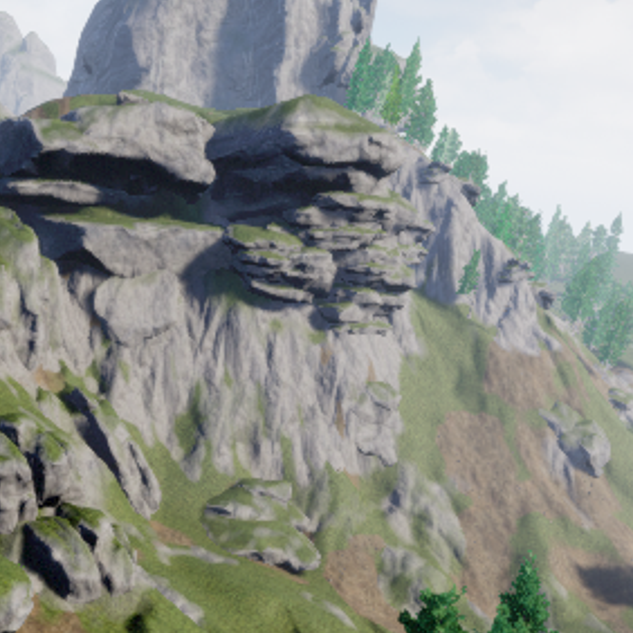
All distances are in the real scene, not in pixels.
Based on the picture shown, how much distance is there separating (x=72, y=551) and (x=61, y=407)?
2573 cm

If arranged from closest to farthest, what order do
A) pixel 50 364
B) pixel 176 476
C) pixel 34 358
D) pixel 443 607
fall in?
pixel 443 607
pixel 34 358
pixel 50 364
pixel 176 476

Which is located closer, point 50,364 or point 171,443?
point 50,364

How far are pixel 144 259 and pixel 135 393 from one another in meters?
14.7

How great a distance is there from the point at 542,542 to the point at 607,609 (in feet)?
27.4

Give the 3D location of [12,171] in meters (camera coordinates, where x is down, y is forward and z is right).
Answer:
(-15.53, 71.41, -32.69)

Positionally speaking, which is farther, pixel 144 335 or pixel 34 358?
pixel 144 335

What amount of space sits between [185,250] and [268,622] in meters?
39.2

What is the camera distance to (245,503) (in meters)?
71.2

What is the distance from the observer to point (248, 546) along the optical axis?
220ft

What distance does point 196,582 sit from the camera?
58.6 m

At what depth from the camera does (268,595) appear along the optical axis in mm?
60175

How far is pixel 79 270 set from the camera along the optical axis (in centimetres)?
7391

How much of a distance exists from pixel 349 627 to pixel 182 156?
48.6 meters

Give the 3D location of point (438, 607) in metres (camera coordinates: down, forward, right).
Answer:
(14.10, 37.42, 5.39)

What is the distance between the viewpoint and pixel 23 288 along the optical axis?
63768 mm

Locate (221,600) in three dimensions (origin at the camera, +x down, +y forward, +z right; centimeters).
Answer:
(2251, 5724, -807)

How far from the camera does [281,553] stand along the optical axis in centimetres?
6817

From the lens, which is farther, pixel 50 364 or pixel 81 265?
pixel 81 265

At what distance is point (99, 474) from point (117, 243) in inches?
1009

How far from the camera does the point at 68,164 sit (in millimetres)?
72763

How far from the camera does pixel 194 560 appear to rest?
204ft

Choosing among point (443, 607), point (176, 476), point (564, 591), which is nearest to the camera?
point (443, 607)
